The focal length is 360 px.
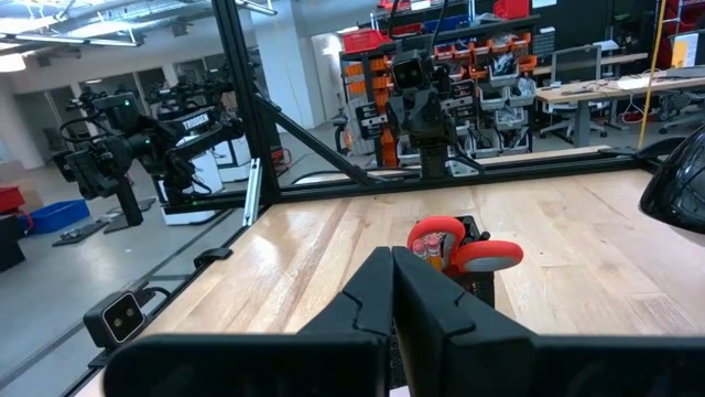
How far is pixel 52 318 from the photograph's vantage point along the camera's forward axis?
2.124m

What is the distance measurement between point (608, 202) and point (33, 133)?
5688 mm

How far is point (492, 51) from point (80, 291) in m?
3.056

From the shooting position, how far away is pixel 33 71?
4142mm

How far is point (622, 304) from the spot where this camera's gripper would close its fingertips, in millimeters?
339

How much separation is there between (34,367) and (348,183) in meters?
1.994

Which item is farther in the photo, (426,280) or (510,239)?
(510,239)

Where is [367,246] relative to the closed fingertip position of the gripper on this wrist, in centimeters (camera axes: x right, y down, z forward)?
(0.9, 4.9, 41.7)

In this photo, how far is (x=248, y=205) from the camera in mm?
703

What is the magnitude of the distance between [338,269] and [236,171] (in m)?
3.509

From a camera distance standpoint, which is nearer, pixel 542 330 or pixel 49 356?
pixel 542 330

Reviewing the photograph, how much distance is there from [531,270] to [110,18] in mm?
5365

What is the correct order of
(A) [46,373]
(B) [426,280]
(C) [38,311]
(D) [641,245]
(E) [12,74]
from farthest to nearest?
(E) [12,74], (C) [38,311], (A) [46,373], (D) [641,245], (B) [426,280]

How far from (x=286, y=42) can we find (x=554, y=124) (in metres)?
3.372

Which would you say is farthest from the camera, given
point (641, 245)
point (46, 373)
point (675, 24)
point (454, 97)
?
point (675, 24)

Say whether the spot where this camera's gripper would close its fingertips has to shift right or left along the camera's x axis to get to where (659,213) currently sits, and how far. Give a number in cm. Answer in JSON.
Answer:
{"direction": "right", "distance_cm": 16.4}

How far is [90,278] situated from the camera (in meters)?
2.538

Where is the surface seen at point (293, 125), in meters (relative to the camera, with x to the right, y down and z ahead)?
(-0.123, -0.153, 0.725)

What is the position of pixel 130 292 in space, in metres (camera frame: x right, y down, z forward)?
(-0.259, 0.107, 0.409)

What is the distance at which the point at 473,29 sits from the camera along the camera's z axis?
82.51 inches

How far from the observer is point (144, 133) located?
0.739 metres

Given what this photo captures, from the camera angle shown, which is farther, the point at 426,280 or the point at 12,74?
the point at 12,74

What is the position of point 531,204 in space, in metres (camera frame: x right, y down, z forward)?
(0.284, 0.007, 0.568)

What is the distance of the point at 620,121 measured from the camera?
136.55 inches

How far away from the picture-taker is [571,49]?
3.408 metres

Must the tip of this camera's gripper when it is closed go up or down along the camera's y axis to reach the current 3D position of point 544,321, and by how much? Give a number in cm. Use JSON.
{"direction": "down", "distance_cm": 9.4}

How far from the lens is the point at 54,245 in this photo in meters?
3.363
